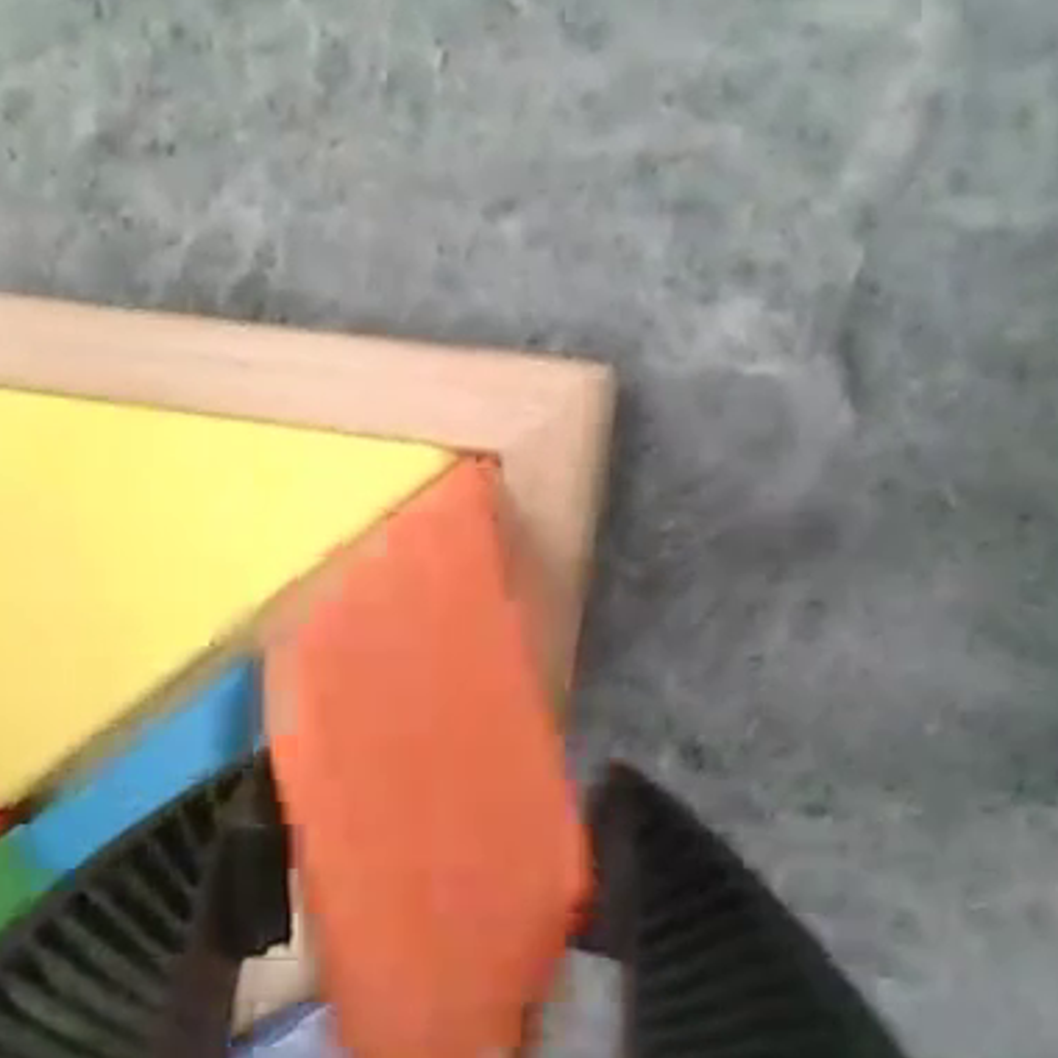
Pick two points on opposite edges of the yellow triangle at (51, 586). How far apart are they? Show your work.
True size ≈ 4.7 cm
Edge pixels: (24, 791), (76, 399)
Size in the image = √((76 - 24)² + (791 - 399)²) = 395 px
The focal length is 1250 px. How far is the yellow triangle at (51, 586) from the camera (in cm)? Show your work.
Depth = focal length × true size / size in the image = 1250 × 4.7 / 395 = 14.9 cm
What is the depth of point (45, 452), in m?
0.14
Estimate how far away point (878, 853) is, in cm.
13.2
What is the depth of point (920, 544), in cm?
12.8
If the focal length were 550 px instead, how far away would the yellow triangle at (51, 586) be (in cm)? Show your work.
Depth = focal length × true size / size in the image = 550 × 4.7 / 395 = 6.5 cm
